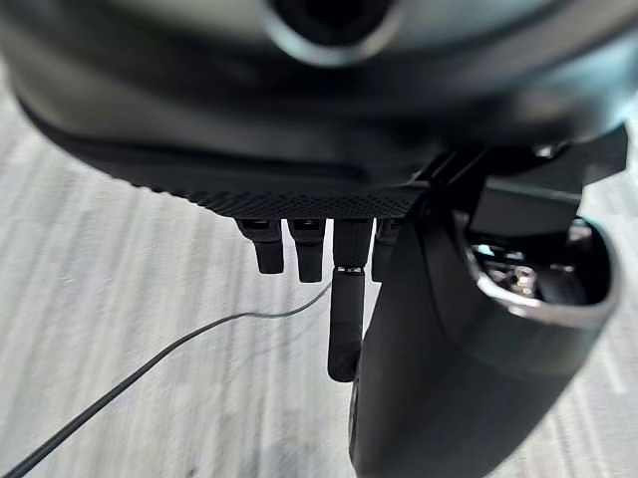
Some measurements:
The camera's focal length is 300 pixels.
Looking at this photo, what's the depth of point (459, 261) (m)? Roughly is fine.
0.06 m
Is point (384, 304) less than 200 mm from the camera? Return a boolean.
True
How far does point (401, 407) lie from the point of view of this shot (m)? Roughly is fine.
0.08 m
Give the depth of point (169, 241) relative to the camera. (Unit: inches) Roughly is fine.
26 in
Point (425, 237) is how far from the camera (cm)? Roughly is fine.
7 cm
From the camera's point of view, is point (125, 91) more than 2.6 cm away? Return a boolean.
True
